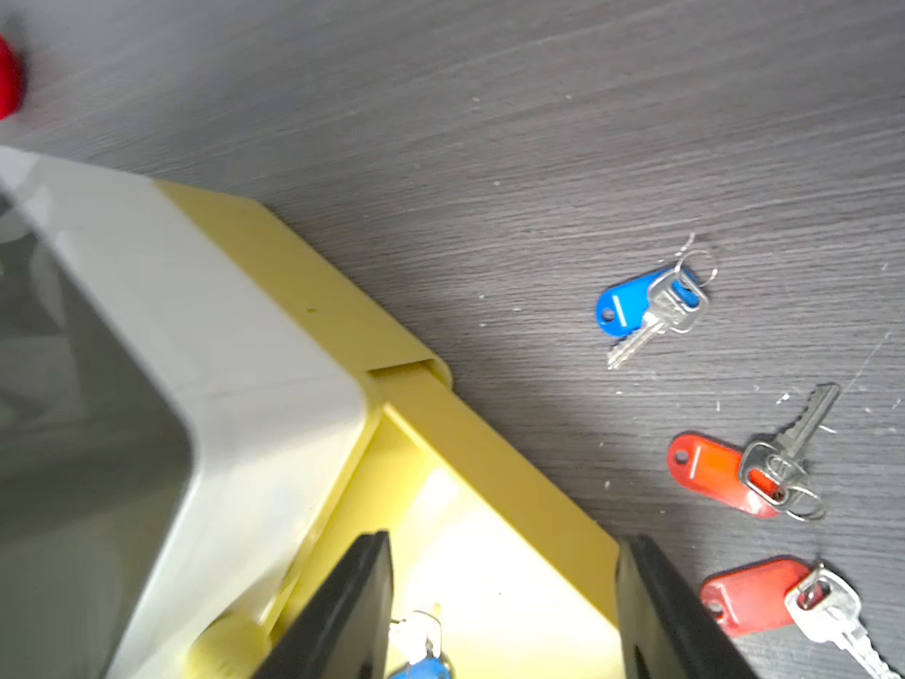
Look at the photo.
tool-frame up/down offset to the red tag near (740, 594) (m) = down by 0.119
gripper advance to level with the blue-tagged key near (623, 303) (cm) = 14.3
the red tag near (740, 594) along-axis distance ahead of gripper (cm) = 6.9
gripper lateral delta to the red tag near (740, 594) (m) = right by 0.095
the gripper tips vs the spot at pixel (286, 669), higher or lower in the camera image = higher
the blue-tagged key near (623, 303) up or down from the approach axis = down
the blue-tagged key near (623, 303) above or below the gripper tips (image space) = above
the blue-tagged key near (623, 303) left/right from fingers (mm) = right by 49
